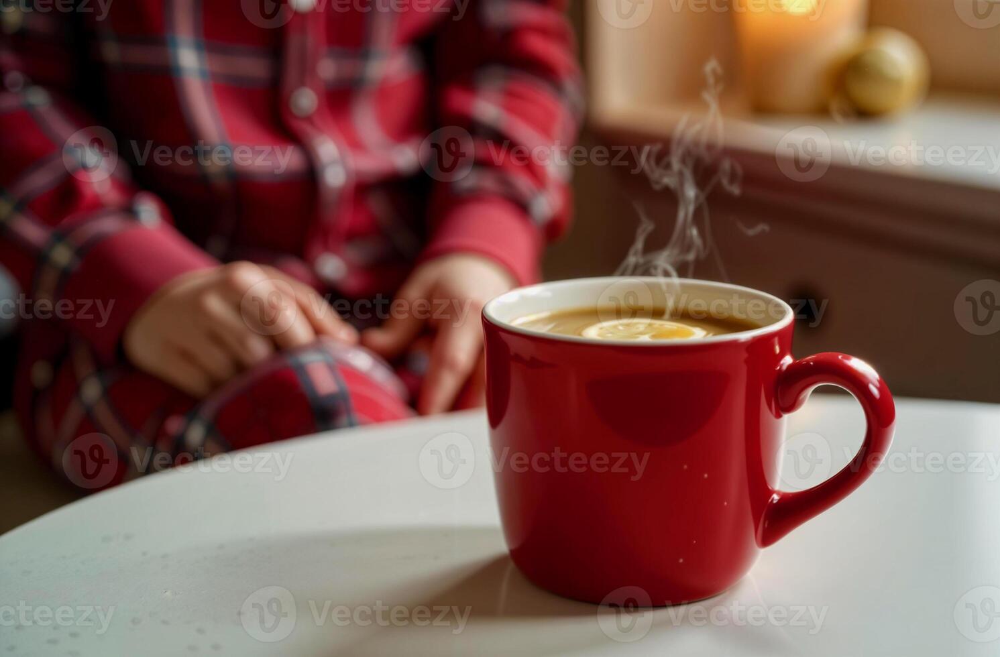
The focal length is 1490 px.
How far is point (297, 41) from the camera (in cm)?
73.8
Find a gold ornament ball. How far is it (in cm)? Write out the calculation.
Position in the image: (886, 73)
Edge pixels: (854, 105), (916, 42)
Size in pixels = √((916 - 854)² + (105 - 42)²) = 88 px
Physical size ≈ 5.7 cm
Distance from the camera = focal length · physical size / size in pixels = 1490 · 5.7 / 88 = 96.5 cm
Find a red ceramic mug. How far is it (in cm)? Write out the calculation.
Position in the image: (654, 440)
Edge pixels: (495, 455), (894, 419)
Size in pixels = √((894 - 495)² + (455 - 419)²) = 401 px
Physical size ≈ 11.6 cm
Distance from the camera = focal length · physical size / size in pixels = 1490 · 11.6 / 401 = 43.1 cm
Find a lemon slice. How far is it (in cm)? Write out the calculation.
Position in the image: (642, 330)
Edge pixels: (583, 329), (707, 331)
Size in pixels = √((707 - 583)² + (331 - 329)²) = 124 px
Physical size ≈ 3.8 cm
Distance from the camera = focal length · physical size / size in pixels = 1490 · 3.8 / 124 = 45.7 cm
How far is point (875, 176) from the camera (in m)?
0.816
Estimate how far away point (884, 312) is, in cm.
89.3
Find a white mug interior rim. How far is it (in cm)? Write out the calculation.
Position in the image: (600, 285)
Edge pixels: (486, 306), (792, 312)
Size in pixels = √((792 - 486)² + (312 - 306)²) = 306 px
Physical size ≈ 9.7 cm
Distance from the camera = focal length · physical size / size in pixels = 1490 · 9.7 / 306 = 47.2 cm
